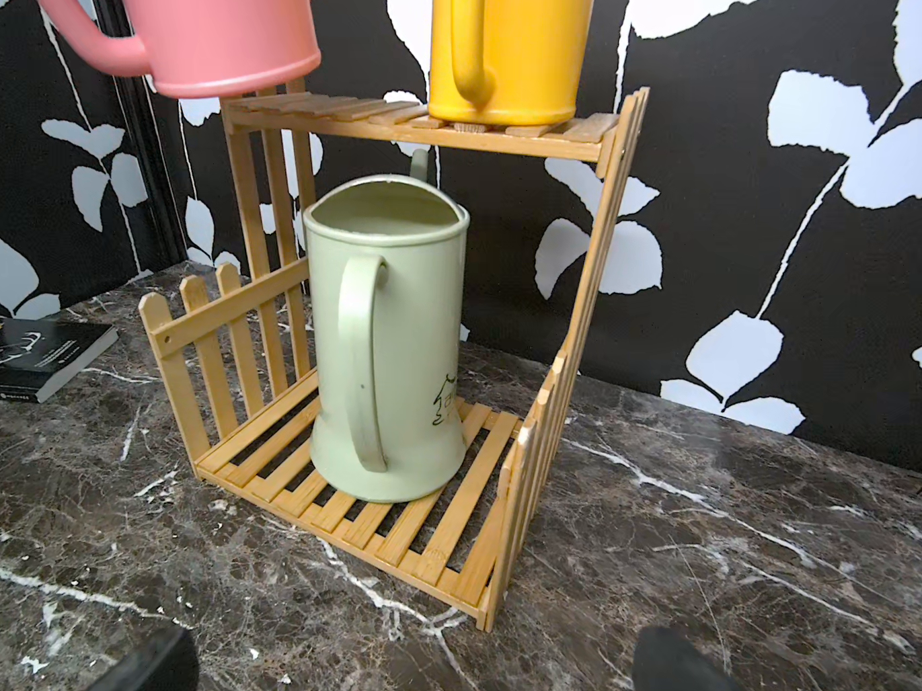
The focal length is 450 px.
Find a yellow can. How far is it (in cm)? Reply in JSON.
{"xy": [510, 21], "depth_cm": 23.5}
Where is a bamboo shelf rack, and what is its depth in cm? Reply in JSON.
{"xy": [255, 452], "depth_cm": 43.8}
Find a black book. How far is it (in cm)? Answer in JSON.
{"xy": [13, 360], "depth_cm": 54.7}
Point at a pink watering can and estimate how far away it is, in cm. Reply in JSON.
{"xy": [223, 37], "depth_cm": 21.9}
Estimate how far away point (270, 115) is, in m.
0.33
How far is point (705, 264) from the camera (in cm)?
46.7
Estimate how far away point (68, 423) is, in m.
0.48
